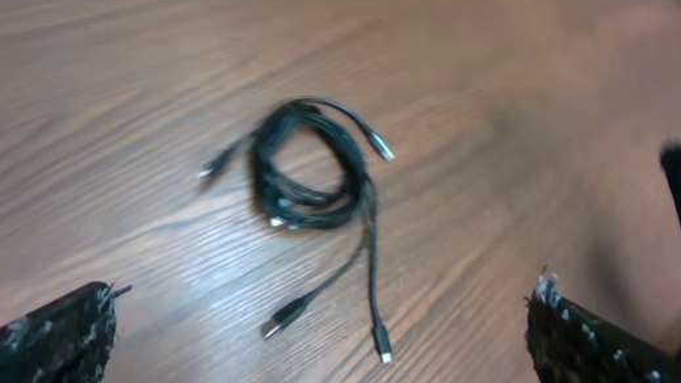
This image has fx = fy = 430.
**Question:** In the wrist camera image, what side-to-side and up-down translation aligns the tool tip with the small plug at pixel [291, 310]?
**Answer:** left: 0.029 meters, down: 0.198 meters

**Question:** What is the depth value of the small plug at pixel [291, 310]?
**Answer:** 0.355 meters

